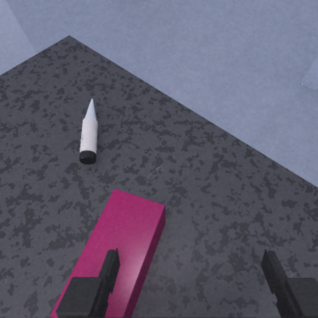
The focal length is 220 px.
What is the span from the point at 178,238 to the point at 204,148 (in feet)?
0.366

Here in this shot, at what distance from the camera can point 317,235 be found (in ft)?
0.668

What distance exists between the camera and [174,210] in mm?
224

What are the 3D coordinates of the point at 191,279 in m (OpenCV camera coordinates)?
(0.030, 0.110, 0.190)

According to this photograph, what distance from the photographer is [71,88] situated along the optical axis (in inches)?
12.42

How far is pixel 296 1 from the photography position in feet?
6.076

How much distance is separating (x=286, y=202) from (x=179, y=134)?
5.74 inches

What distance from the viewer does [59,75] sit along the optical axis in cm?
32.9

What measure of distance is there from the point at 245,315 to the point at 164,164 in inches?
6.56

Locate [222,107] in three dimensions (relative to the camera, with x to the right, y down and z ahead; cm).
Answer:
(37.5, -30.4, 128.2)

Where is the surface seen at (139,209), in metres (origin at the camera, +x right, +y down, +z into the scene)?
(-0.015, 0.040, 0.168)

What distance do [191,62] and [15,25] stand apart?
1.162m

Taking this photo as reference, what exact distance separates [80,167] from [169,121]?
0.121 metres

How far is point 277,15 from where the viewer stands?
174.8 centimetres

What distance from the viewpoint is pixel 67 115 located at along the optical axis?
29.3cm

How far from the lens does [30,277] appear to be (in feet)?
0.652

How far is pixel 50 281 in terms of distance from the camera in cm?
19.6
